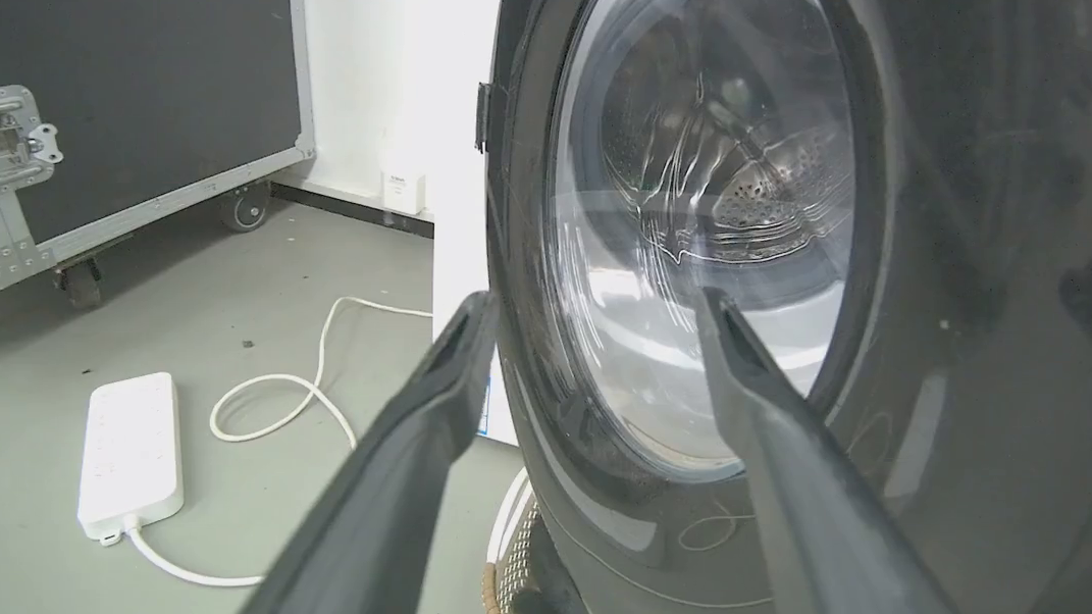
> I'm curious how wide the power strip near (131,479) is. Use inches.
4.2 inches
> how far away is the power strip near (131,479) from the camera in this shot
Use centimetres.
55.3 centimetres
